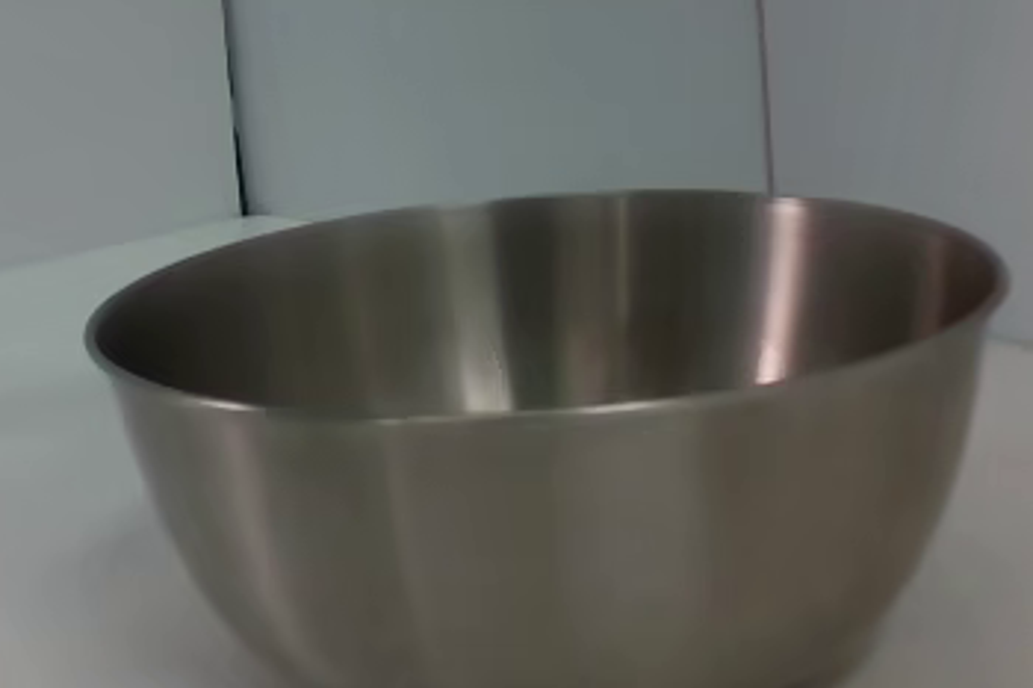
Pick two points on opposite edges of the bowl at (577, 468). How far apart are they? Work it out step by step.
Physical size ≈ 18.0 cm
Edge pixels: (150, 490), (964, 447)
Apparent size = √((964 − 150)² + (490 − 447)²) = 815 px
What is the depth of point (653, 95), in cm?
79.1
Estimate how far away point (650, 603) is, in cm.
36.2
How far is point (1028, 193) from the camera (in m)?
0.649
